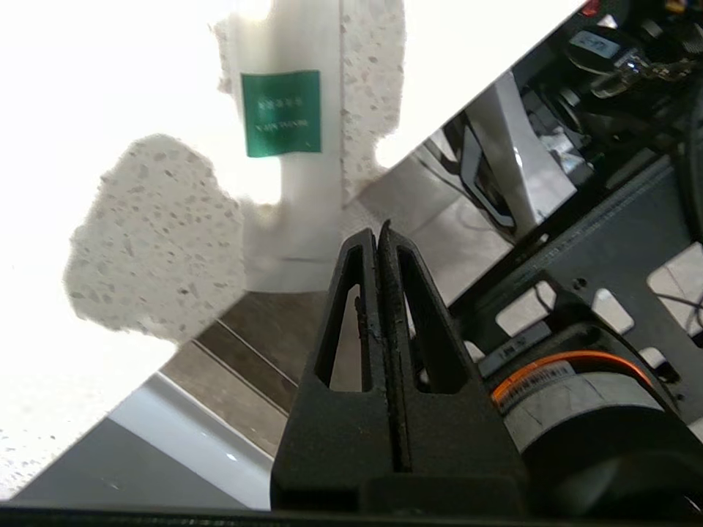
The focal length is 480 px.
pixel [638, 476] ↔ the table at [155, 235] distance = 21 centimeters.
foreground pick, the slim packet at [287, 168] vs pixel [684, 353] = The slim packet at [287, 168].
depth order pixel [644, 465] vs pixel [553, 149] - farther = Pixel [553, 149].
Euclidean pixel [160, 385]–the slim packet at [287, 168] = 45 centimeters.
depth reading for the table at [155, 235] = 19 centimeters.
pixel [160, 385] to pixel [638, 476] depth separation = 36 centimeters.
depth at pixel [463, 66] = 17 centimeters.
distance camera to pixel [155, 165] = 18 centimeters.
